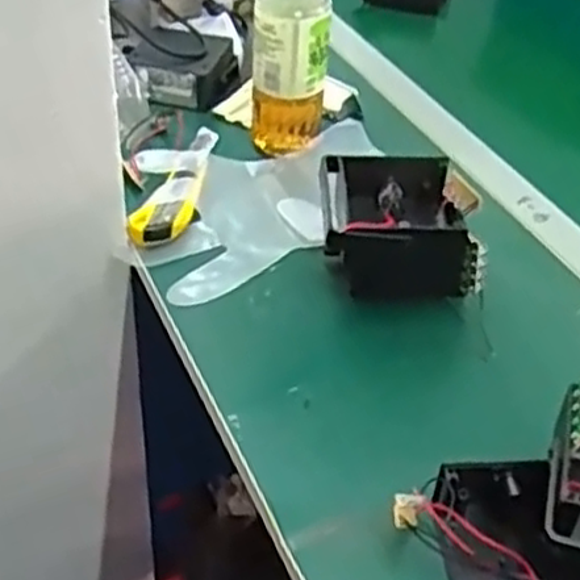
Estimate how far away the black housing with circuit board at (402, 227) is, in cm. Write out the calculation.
Opposite edges: (323, 250), (483, 250)
Physical size: about 11.6 cm
Size in pixels = 483 - 323 = 160 px
Focal length: about 890 px
Depth = focal length * physical size / size in pixels = 890 * 11.6 / 160 = 64.5 cm
